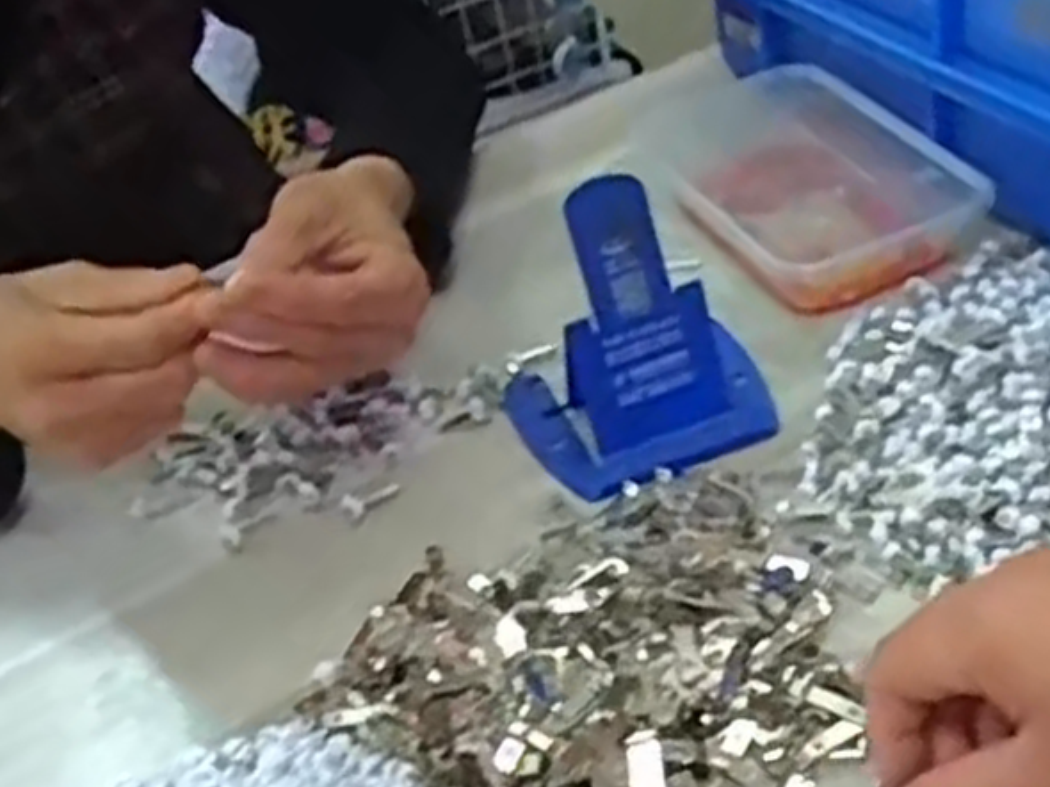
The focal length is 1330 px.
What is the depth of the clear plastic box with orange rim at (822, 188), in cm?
64.3
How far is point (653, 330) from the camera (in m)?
0.476
